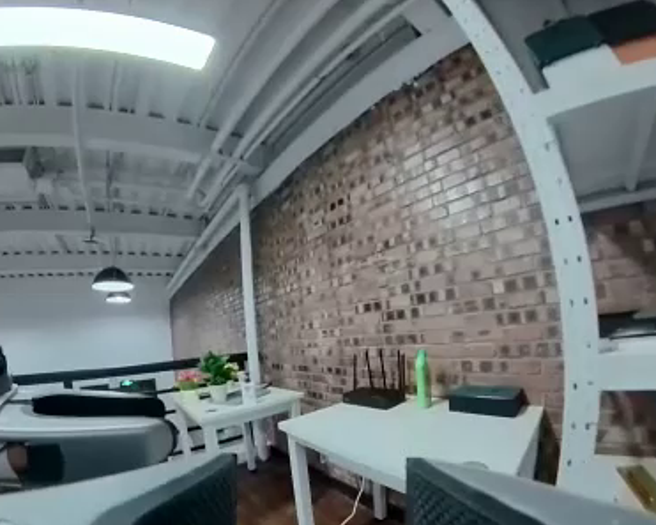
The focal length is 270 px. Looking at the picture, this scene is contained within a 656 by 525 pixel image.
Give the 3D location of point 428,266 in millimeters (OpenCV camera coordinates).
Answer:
(447, 6, 1168)

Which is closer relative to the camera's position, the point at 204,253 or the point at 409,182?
the point at 409,182

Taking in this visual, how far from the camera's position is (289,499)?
4.138ft

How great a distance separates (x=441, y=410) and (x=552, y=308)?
546mm

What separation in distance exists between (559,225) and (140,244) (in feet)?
17.259

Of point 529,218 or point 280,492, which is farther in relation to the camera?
point 280,492

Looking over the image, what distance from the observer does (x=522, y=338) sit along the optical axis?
82.5 centimetres

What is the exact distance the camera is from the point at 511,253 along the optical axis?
907mm

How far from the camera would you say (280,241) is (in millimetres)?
2141

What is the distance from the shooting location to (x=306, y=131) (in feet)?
6.525

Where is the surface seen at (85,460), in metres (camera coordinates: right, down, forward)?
(-0.113, 0.084, 0.073)

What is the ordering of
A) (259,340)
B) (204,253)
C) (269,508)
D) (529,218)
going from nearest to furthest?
(529,218), (269,508), (259,340), (204,253)

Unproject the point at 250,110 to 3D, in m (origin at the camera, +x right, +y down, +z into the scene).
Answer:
(-0.611, -1.259, 2.089)

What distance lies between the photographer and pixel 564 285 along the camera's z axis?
313 millimetres

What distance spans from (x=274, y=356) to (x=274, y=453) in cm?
90.4

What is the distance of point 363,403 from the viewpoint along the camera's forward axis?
1.039 m

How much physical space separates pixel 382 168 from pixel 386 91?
0.475m

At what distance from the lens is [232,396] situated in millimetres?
1320

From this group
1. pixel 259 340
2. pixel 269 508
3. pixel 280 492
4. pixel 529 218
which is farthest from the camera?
pixel 259 340

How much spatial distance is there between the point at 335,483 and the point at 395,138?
6.902ft

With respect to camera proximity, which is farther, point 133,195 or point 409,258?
point 133,195

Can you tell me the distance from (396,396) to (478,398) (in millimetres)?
351

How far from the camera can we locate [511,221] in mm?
922
